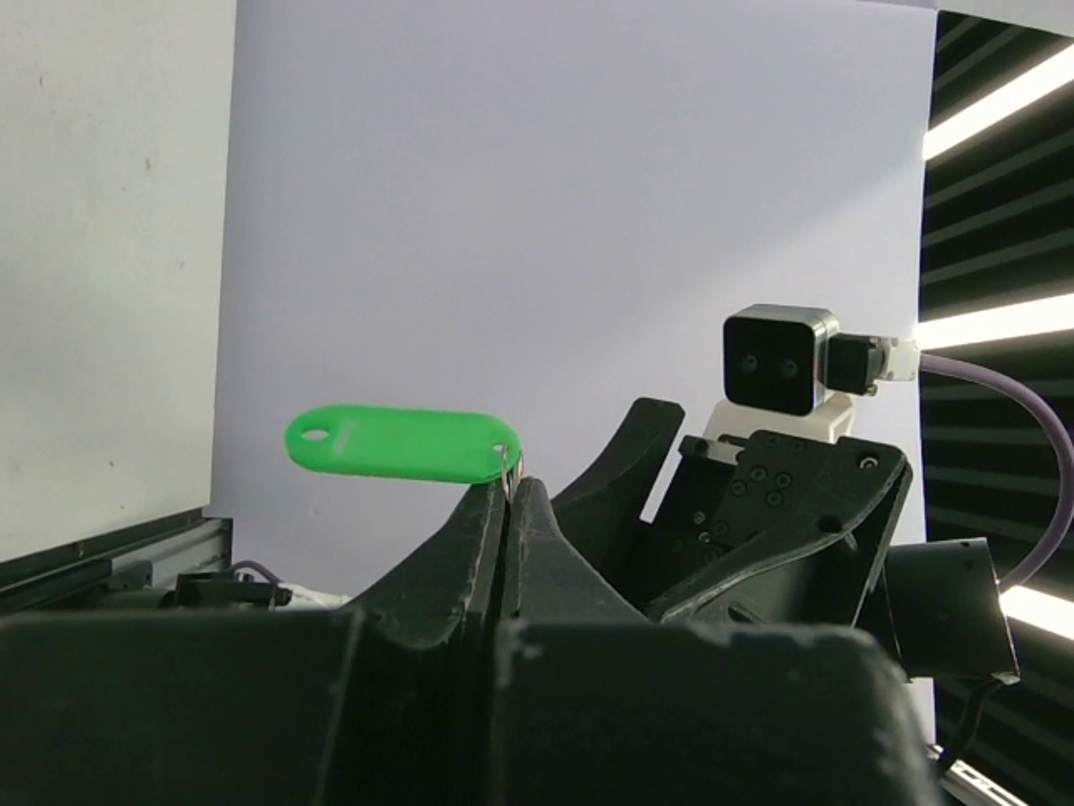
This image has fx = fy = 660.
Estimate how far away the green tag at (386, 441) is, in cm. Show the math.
Physical size ~ 4.7 cm
Edges: (285, 435), (518, 451)
Size in the image = sqrt((518 - 285)**2 + (451 - 435)**2) = 234 px
Depth = focal length * physical size / size in the image = 660 * 4.7 / 234 = 13.3 cm
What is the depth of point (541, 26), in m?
0.814
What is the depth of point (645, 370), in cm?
83.6
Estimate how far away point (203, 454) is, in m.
0.719
